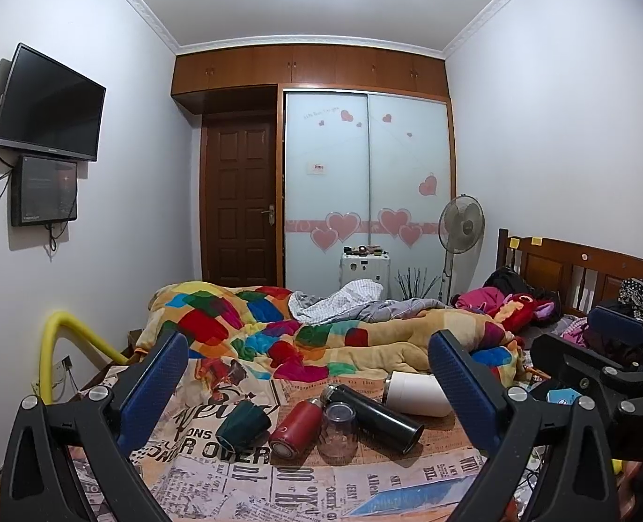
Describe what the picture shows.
Black and blue gripper jaws frame a bedroom with several bottles and a jar lying on a newspaper-print surface, a colourful quilt behind them, a standing fan, a wall-mounted TV and a wardrobe decorated with hearts.
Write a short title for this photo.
Gripper View of a Cluttered Bedroom
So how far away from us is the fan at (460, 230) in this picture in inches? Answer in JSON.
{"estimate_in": 73.4}
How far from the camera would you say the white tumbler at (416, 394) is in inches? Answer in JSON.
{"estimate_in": 18.9}
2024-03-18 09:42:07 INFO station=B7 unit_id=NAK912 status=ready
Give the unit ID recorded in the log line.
The unit ID is NAK912.
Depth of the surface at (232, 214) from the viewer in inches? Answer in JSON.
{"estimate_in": 113.4}
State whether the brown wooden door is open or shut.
Shut
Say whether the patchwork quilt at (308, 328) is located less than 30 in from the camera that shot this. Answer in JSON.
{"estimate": false}
